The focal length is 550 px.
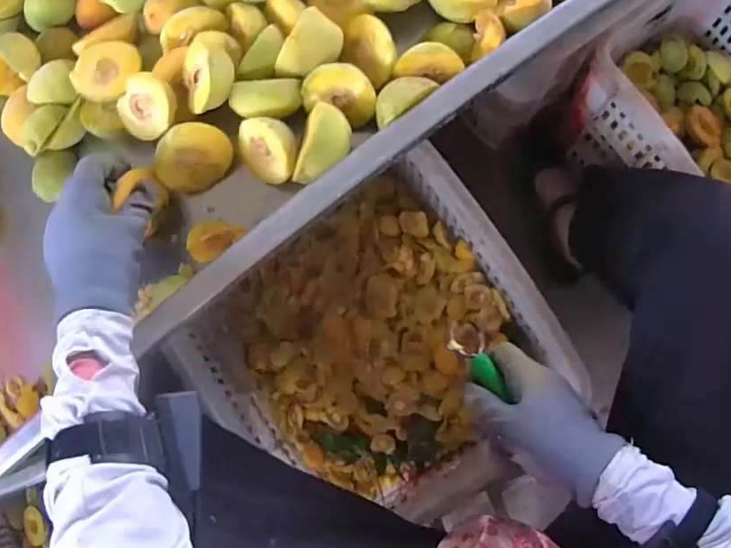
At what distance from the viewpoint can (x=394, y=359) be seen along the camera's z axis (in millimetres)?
623

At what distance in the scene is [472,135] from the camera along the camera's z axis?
30.84 inches

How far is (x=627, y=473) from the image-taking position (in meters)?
0.32

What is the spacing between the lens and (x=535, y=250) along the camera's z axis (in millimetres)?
711

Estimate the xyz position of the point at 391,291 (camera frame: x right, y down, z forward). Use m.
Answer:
(0.031, 0.021, 0.646)

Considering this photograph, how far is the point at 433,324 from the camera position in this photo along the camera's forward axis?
631 mm

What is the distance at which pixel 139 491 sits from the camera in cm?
29.0

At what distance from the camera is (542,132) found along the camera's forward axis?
787 mm

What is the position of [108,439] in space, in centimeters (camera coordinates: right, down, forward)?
(-15.6, 10.1, 29.7)

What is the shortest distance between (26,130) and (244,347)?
0.42 metres

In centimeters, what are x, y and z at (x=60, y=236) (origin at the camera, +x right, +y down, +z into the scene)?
(-22.5, -3.0, 36.0)

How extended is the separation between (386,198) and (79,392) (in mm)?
512

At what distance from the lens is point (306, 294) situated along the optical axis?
713 millimetres

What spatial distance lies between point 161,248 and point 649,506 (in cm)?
43.0

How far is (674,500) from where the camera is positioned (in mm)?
302
